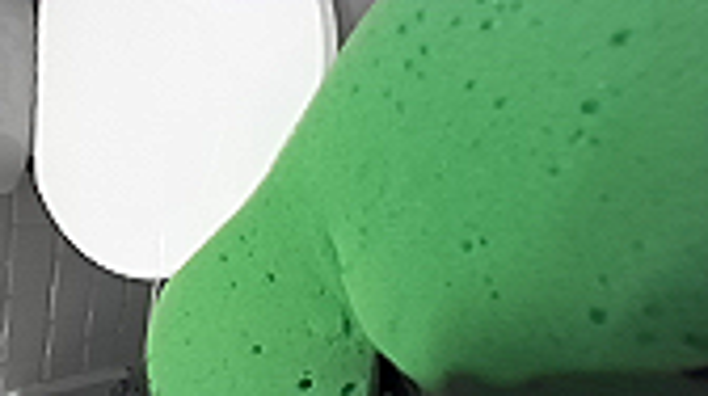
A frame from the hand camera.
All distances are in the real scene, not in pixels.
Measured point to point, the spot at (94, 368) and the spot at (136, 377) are 4.5 inches apart.
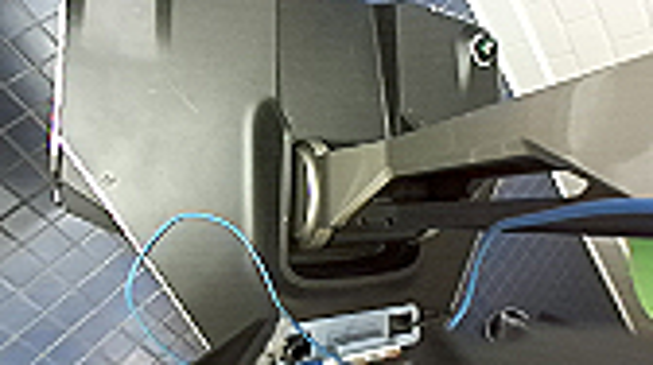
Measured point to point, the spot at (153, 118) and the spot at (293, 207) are 6.9 inches apart.
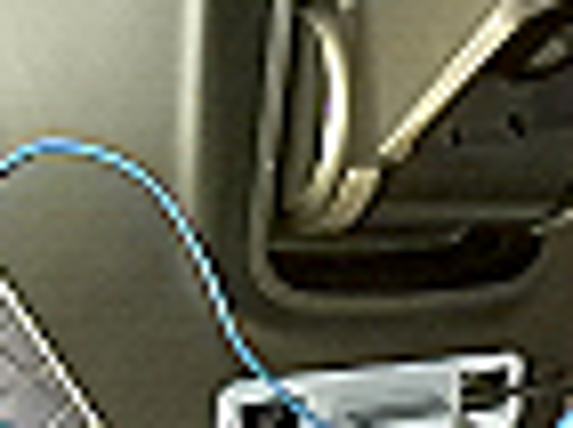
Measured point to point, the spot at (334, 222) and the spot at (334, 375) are 5.0 inches apart.
